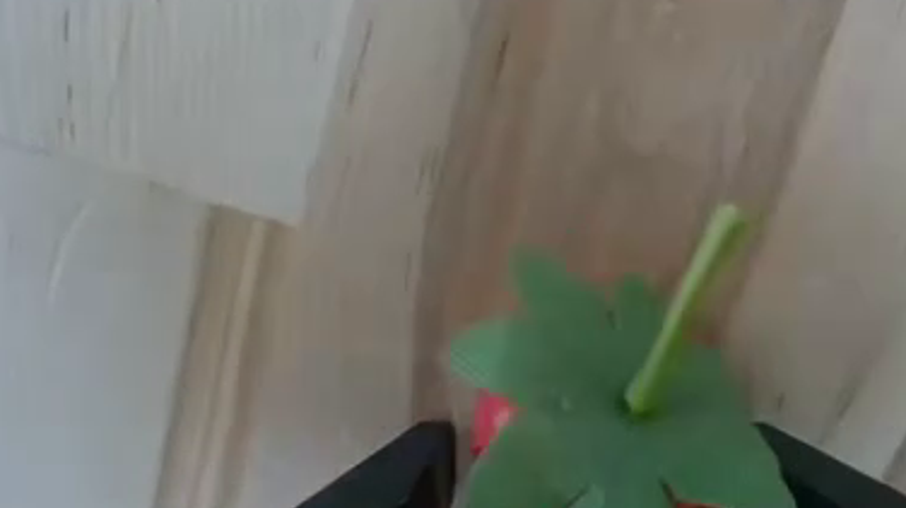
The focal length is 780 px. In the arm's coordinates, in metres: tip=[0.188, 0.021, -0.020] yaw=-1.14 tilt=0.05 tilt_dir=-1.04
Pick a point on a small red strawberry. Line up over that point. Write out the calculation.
Small red strawberry: at (598, 465)
Where the gripper would land: (606, 464)
Offset right in the image ~ -0.004 m
Offset up in the image ~ 0.012 m
Image right, in the arm's axes = (cos(yaw), sin(yaw)) = (cos(-1.14), sin(-1.14)) = (0.418, -0.909)
Image up, in the arm's axes = (-sin(yaw), cos(yaw)) = (0.909, 0.418)
Move = offset right * image right + offset up * image up = -0.004 * (0.418, -0.909) + 0.012 * (0.909, 0.418) = (0.009, 0.009) m
New position = tip + move = (0.188, 0.021) + (0.009, 0.009) = (0.197, 0.030) m
Distance to move = sqrt(0.009**2 + 0.009**2) = 0.013 m
Lined up already (within 0.02 m)? 0.013 < 0.02, so yes
